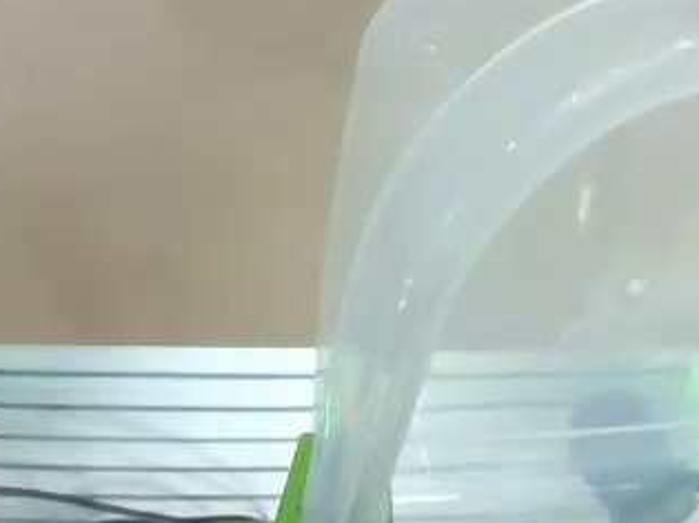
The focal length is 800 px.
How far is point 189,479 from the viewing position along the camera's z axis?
61.5 centimetres

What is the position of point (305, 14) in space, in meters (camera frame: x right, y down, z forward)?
(-0.018, -0.106, 0.333)

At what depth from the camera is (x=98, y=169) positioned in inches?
13.65

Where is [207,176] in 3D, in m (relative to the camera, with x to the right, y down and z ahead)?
(-0.064, -0.039, 0.358)

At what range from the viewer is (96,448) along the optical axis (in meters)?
0.587

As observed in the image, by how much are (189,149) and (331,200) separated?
0.229ft

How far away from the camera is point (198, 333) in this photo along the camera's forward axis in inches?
15.51

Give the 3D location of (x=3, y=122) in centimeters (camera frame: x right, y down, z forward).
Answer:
(-15.1, -6.2, 32.8)

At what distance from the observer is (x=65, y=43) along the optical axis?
1.047 feet

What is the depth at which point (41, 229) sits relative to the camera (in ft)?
1.163

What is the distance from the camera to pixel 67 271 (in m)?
0.366

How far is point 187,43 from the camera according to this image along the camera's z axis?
32.9 cm

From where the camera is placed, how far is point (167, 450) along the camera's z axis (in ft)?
1.965
